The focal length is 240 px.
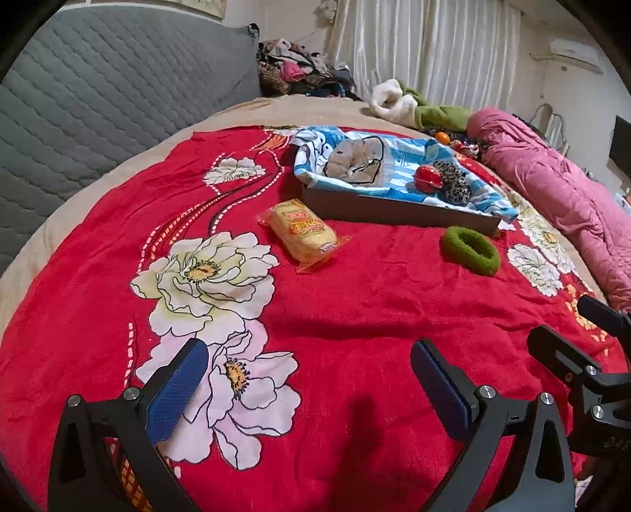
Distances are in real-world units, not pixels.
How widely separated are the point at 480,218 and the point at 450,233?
0.312 ft

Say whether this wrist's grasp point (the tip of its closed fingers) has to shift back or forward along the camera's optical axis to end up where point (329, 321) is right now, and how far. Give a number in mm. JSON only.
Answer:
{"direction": "forward", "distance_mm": 38}

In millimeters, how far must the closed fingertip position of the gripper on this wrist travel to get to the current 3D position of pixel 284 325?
41

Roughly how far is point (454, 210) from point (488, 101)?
310.1 cm

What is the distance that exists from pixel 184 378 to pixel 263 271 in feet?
0.388

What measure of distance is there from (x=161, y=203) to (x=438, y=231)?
353 mm

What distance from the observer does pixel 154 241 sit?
211 mm

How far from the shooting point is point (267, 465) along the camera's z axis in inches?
3.78

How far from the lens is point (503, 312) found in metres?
0.174

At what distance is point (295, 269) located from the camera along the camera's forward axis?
0.664ft

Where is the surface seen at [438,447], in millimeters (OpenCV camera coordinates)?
(75, 105, 101)

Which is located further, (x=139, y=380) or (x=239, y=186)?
(x=239, y=186)

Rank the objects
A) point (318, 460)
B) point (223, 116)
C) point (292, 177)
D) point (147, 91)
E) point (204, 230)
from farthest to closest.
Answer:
1. point (223, 116)
2. point (147, 91)
3. point (292, 177)
4. point (204, 230)
5. point (318, 460)

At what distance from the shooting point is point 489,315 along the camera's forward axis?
0.176 metres

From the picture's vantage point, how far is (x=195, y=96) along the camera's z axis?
699 mm

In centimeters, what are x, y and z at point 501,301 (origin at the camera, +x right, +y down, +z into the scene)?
(18.9, 3.2, 18.8)

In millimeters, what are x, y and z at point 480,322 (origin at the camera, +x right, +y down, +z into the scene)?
(145, 45, 170)

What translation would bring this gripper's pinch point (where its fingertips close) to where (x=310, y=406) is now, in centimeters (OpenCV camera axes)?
(0.0, 4.4, -0.5)

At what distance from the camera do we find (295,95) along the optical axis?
4.553ft

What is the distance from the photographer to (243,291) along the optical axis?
0.178m

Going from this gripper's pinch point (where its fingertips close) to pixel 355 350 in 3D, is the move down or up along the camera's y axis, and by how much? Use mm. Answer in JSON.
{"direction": "down", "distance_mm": 20}

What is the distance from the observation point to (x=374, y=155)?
30.6 centimetres

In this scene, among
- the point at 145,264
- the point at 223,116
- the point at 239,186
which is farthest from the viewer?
the point at 223,116

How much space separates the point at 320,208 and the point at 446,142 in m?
0.855

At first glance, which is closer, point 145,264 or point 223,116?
point 145,264

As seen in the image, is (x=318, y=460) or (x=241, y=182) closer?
(x=318, y=460)

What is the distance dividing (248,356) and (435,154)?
494mm
